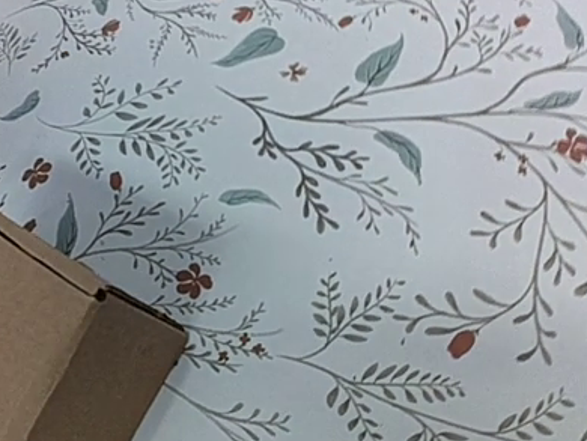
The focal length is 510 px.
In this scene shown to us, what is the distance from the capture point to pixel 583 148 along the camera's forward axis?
0.614 ft

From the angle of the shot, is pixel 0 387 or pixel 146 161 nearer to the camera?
pixel 0 387

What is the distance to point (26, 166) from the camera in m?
0.233

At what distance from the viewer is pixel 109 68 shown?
0.813ft

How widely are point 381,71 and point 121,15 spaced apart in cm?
15.1

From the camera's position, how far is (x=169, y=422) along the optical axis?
0.569 feet

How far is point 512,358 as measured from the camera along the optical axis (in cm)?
16.3

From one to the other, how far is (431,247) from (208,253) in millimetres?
85

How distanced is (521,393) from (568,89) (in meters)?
0.129

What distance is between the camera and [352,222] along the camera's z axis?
19.2 centimetres

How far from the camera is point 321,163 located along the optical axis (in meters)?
0.204

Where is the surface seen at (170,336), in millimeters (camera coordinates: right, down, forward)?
(-42, 40, 171)

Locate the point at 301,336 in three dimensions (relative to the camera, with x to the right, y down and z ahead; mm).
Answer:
(3, 41, 179)

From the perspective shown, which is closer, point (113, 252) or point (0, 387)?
point (0, 387)

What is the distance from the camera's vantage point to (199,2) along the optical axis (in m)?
0.255

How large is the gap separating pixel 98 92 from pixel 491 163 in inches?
7.39

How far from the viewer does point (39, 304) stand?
0.131m

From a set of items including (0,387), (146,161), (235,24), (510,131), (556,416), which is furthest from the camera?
(235,24)

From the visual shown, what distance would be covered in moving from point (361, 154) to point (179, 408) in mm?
120

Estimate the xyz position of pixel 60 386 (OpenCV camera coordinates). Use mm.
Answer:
(-63, 46, 126)

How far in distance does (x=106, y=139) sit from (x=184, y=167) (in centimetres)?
4.7

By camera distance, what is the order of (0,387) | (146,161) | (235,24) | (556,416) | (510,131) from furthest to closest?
(235,24)
(146,161)
(510,131)
(556,416)
(0,387)
